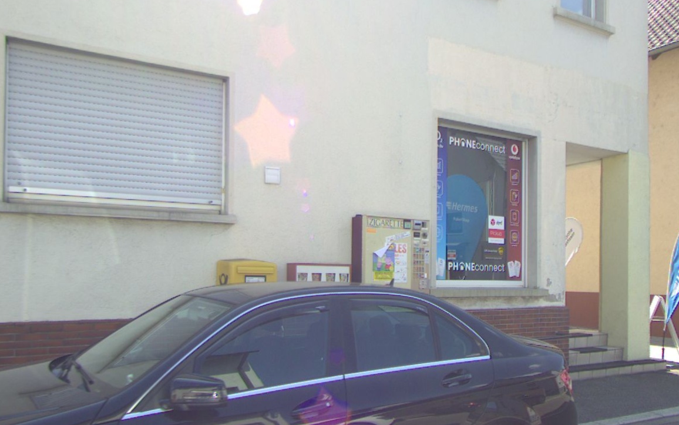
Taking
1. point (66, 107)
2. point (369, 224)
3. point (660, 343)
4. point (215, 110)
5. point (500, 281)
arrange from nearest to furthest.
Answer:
point (66, 107) → point (215, 110) → point (369, 224) → point (500, 281) → point (660, 343)

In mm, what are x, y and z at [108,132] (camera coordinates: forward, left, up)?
(5327, 2124, 701)

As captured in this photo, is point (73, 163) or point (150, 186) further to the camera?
point (150, 186)

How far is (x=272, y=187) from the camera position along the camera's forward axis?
19.9ft

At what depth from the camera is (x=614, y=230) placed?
930 cm

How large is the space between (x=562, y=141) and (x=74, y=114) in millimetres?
6748

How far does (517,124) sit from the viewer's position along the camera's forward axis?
8.13 m

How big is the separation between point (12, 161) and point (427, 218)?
4.48m

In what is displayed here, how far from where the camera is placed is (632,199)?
9.41 meters

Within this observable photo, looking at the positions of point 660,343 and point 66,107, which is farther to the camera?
point 660,343

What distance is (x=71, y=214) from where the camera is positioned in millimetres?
5019

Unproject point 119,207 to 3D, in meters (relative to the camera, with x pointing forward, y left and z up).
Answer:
(5.19, 2.00, 0.04)

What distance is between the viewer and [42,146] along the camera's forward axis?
5026 millimetres

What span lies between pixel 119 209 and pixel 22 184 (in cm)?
82

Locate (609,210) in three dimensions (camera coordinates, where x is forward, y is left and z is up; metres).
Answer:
(9.41, -4.28, 0.02)

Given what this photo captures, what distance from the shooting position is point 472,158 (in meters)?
12.3

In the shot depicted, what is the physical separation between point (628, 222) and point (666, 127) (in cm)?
590

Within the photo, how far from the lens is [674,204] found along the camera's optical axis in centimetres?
1359

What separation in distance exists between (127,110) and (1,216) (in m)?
1.44

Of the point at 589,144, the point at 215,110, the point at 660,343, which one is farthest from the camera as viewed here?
the point at 660,343

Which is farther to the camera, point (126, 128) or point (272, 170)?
point (272, 170)

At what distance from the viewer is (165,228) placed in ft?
17.9

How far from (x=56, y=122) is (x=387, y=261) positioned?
3.55 meters
